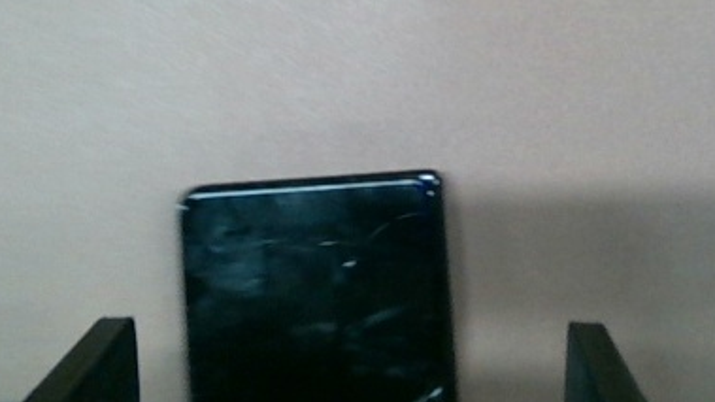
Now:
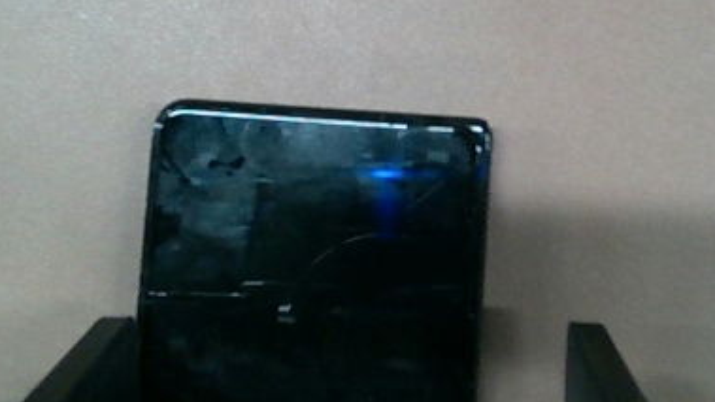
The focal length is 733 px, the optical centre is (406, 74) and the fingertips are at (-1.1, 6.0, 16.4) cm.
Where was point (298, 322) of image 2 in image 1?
[308, 349]
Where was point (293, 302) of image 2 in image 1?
[302, 334]
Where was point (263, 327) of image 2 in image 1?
[282, 358]
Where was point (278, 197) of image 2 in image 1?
[280, 253]
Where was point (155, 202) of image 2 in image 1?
[187, 269]
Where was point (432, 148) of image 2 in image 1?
[395, 198]
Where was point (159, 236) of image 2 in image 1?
[194, 295]
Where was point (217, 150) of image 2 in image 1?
[229, 222]
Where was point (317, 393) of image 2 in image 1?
[332, 401]
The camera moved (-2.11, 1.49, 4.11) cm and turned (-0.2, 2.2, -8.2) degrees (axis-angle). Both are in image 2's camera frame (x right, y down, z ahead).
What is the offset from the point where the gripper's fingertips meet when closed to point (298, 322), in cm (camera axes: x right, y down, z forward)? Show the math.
Match in image 1: (308, 349)
Lens distortion: small
Corrected for the turn = (308, 349) rotated by (0.2, -2.2, 8.2) degrees = (241, 329)
Parallax in x = 241 - 298 = -57 px
Pixels from centre = 241 - 406 = -165 px
Depth = (focal length * move right - pixels from centre * move ahead) / parallax = (733 * (-2.11) - (-165) * 4.11) / (-57) = (-1546.63 - (-678.15)) / (-57) = -868.48 / (-57) = 15.2 cm
Right of the camera = (x - centre x) * depth / focal length = (298 - 406) * 15.2 / 733 = -2.2 cm
Down from the camera = (y - centre y) * depth / focal length = (322 - 74) * 15.2 / 733 = 5.1 cm
From the fingertips = (right, down, depth) - fingertips = (-2.2, 5.1, 15.2) - (-1.1, 6.0, 16.4) = (-1.1, -0.9, -1.2) cm
Would closing now pinch that exact spot? yes
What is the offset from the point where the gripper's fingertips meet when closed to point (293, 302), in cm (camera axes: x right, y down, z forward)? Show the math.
Match in image 1: (302, 334)
Lens distortion: small
Corrected for the turn = (302, 334) rotated by (0.2, -2.2, 8.2) degrees = (237, 313)
Parallax in x = 237 - 293 = -56 px
Pixels from centre = 237 - 406 = -169 px
Depth = (focal length * move right - pixels from centre * move ahead) / parallax = (733 * (-2.11) - (-169) * 4.11) / (-56) = (-1546.63 - (-694.59)) / (-56) = -852.04 / (-56) = 15.2 cm
Right of the camera = (x - centre x) * depth / focal length = (293 - 406) * 15.2 / 733 = -2.3 cm
Down from the camera = (y - centre y) * depth / focal length = (302 - 74) * 15.2 / 733 = 4.7 cm
From the fingertips = (right, down, depth) - fingertips = (-2.3, 4.7, 15.2) - (-1.1, 6.0, 16.4) = (-1.2, -1.3, -1.2) cm
Would closing now pinch that exact spot? maybe
